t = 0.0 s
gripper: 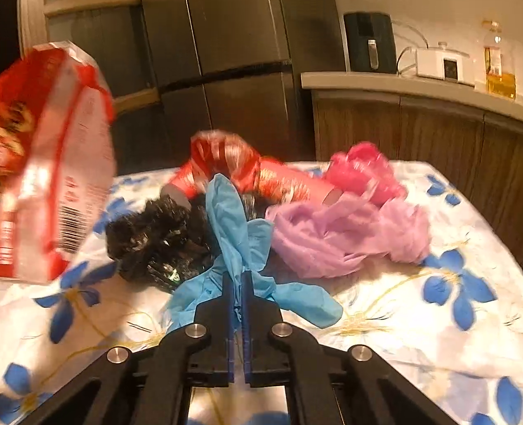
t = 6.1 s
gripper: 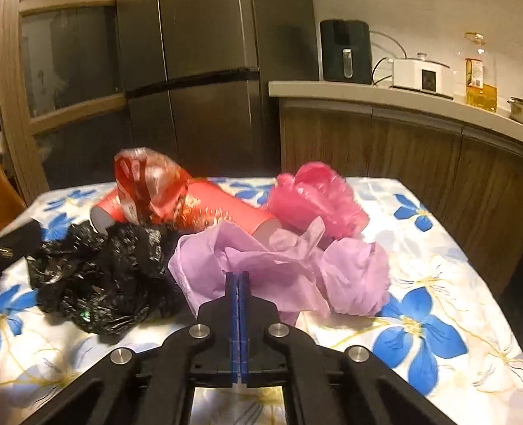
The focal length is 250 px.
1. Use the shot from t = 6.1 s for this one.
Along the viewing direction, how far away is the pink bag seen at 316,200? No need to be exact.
0.20 metres
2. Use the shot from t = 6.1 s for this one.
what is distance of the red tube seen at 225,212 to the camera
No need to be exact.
0.19 metres
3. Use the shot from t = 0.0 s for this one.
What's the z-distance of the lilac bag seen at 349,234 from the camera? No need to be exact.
0.18 metres
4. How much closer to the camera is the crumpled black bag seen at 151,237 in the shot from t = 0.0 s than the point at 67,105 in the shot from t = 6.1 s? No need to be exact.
0.62 metres
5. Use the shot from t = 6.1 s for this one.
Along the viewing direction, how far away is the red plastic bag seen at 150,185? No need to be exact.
0.19 metres
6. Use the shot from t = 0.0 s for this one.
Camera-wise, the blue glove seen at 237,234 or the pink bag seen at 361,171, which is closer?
The blue glove
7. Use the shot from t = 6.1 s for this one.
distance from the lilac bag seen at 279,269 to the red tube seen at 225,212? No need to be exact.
0.08 metres
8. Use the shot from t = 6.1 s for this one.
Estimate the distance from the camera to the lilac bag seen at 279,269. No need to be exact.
0.13 metres
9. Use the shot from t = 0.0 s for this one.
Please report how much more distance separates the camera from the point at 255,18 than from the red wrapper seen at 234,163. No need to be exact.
0.41 metres
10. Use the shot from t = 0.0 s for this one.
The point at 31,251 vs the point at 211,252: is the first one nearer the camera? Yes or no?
Yes
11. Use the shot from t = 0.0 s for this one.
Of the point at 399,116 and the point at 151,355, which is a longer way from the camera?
The point at 399,116
